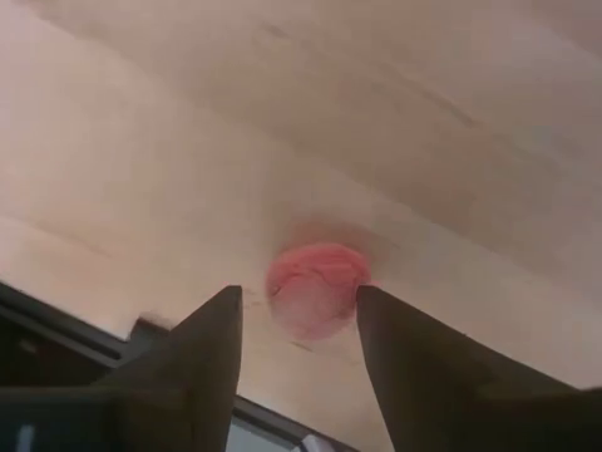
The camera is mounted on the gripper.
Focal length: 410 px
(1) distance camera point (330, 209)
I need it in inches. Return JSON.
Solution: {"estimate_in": 4.6}
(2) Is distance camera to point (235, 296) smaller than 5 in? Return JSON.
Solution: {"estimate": true}
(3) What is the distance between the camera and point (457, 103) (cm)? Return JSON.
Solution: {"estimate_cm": 9.9}
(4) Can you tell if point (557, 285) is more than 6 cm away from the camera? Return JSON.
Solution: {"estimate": true}
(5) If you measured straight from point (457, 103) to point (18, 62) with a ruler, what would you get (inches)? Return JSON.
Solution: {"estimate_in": 4.5}
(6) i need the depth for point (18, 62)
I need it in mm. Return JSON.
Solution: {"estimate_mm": 104}
